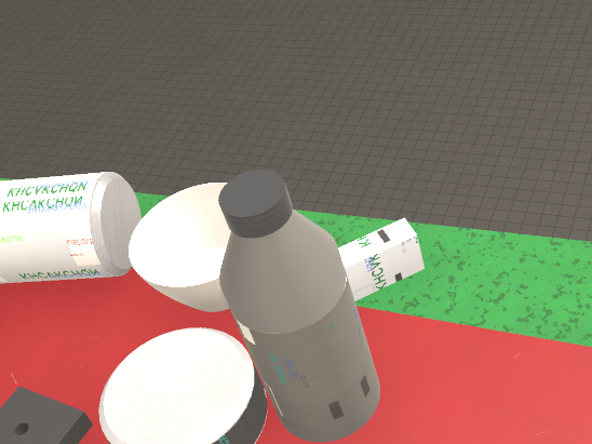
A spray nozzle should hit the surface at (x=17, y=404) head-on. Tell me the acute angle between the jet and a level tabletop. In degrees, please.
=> approximately 90°
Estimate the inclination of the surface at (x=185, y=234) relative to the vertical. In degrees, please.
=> approximately 26°
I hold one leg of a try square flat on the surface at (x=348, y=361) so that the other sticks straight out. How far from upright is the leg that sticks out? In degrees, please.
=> approximately 90°
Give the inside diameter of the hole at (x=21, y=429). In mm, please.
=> approximately 8 mm
